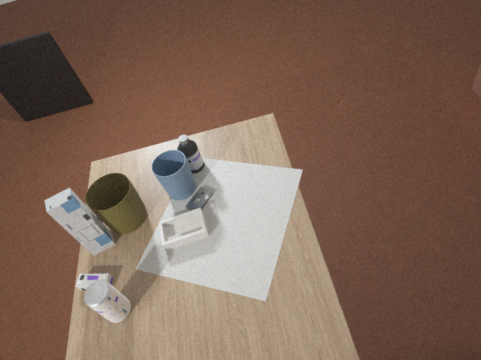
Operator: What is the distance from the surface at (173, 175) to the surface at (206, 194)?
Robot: About 13 centimeters.
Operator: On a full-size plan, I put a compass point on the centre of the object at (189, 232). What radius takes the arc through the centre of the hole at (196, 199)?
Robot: About 11 centimeters.
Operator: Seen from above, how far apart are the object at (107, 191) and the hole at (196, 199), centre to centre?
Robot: About 22 centimeters.
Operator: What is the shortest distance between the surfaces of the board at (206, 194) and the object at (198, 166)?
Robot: About 7 centimeters.
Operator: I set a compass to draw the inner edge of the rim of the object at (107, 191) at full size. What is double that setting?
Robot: About 13 centimeters.
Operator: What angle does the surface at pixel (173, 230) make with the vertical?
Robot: About 90°.
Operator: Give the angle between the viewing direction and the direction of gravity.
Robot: About 40°.
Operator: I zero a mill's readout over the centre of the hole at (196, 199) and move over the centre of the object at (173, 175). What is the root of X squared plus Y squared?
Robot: About 8 centimeters.
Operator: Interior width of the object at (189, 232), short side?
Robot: About 7 centimeters.
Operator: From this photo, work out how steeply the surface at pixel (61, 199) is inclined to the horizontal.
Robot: About 1°.
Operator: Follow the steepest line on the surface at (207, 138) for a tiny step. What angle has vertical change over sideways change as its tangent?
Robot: About 0°.
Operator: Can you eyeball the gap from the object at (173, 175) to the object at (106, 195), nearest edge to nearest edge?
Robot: About 7 centimeters.
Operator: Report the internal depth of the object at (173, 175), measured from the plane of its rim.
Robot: About 12 centimeters.
